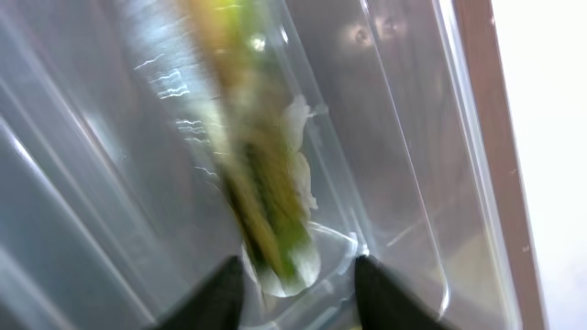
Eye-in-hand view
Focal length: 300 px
Prompt: Which is nearest the camera out of the spot at column 548, row 128 and the spot at column 442, row 123?
Response: spot at column 442, row 123

Prompt: Is it the spot at column 503, row 167 or the spot at column 36, row 99 that's farther from the camera?
Response: spot at column 503, row 167

Prompt: How far does the camera sit from the spot at column 392, row 166 (metres)? Digits only.
Response: 0.242

Prompt: Does the gap between the lens and the spot at column 445, row 180 exceed 0.7 meters? Write 1 for yes and 0 for no.
Response: 0

Prompt: I'd like the distance from the camera to the spot at column 477, row 88. (in metres) Digits only.
Response: 0.292

